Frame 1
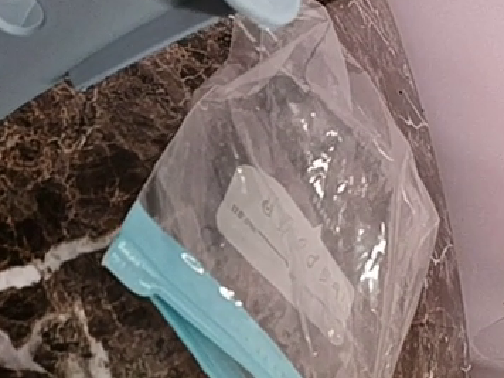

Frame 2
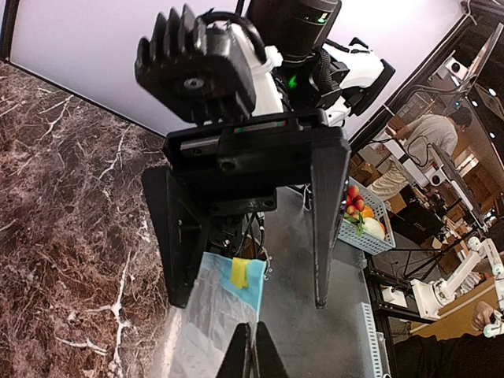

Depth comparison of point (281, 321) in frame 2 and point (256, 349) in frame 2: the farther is point (281, 321) in frame 2.
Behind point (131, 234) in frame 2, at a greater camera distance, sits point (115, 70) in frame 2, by 14.8 cm.
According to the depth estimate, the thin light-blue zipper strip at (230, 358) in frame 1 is 11.5 cm from the camera.
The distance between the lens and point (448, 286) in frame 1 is 54.2 cm.
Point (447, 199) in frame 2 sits 355.1 cm from the camera.
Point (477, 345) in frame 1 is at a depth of 67.0 cm.
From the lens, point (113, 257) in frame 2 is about 37.6 cm away.
